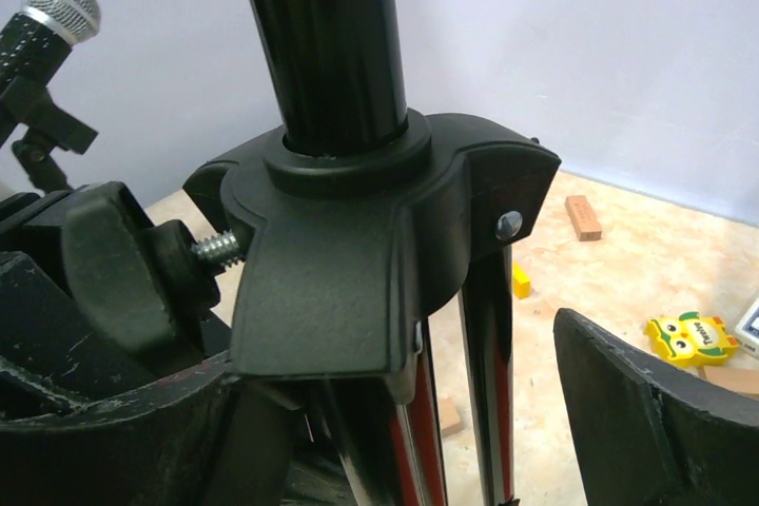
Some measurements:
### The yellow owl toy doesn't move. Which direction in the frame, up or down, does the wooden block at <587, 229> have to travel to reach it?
down

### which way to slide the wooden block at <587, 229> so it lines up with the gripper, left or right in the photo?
left

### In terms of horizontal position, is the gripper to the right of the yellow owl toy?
No.

